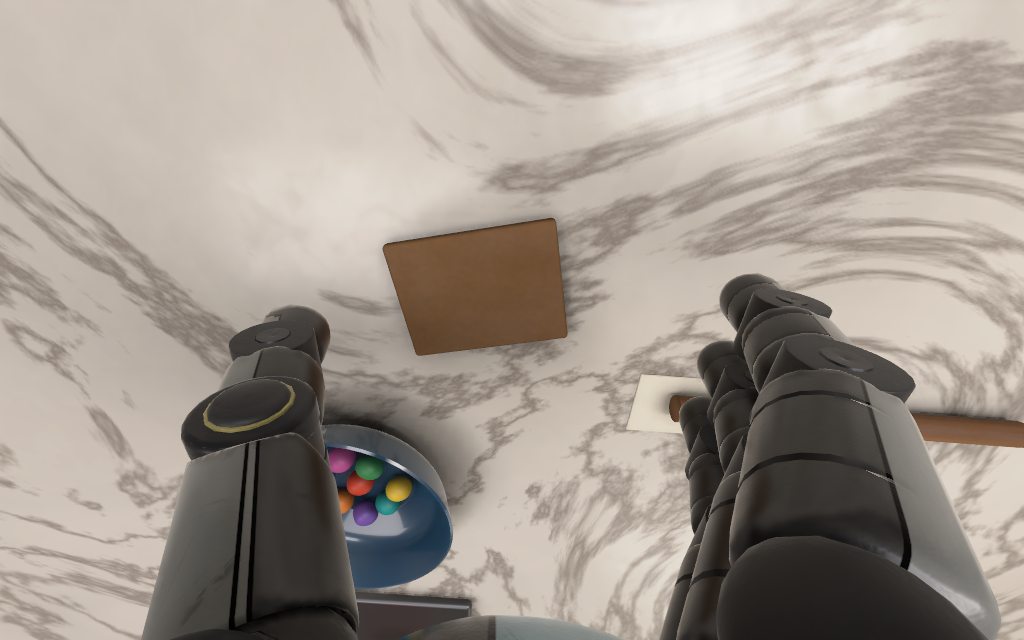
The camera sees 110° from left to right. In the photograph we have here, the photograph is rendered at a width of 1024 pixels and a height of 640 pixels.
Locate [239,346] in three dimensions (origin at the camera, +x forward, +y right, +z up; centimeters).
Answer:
(12.0, -9.0, -0.9)

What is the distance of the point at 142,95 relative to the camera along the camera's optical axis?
220mm

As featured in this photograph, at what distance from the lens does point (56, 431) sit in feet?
1.13

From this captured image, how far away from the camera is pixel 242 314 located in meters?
0.28

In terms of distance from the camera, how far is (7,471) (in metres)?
0.37

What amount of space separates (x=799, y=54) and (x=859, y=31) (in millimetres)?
30

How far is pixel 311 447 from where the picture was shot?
8.8cm

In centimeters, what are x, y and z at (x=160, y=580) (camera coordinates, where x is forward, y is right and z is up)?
(6.1, -5.9, -4.4)

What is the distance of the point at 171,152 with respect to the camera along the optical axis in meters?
0.23

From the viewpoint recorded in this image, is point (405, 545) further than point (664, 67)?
Yes

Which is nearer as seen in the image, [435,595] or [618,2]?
[618,2]

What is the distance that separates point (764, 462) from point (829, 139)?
258 millimetres

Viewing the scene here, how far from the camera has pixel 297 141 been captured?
22.9cm

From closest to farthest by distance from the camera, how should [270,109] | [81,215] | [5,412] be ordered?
[270,109], [81,215], [5,412]

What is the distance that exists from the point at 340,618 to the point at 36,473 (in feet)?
1.84

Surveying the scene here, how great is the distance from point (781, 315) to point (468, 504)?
35.5 cm

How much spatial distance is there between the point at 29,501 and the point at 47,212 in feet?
1.19

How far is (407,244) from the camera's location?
24.6 centimetres

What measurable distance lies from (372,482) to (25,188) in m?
0.33

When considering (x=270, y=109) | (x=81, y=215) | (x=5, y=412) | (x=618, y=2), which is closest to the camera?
(x=618, y=2)

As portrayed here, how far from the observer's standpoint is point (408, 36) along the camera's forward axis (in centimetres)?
20.4

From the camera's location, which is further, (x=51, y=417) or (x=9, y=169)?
(x=51, y=417)

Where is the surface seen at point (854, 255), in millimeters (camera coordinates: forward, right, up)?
(252, 237, 45)
